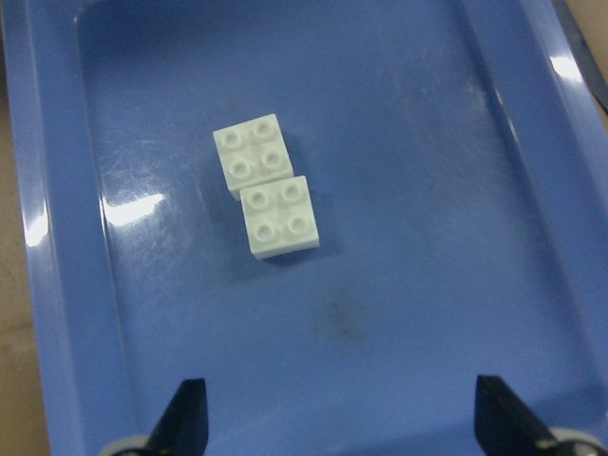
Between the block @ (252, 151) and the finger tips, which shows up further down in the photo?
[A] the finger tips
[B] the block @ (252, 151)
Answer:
A
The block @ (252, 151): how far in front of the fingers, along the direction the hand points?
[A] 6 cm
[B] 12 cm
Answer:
A
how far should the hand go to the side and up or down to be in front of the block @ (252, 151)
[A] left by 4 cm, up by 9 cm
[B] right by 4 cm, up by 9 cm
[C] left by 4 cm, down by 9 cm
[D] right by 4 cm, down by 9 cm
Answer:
A
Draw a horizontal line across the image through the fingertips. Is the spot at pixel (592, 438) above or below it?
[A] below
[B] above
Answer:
A
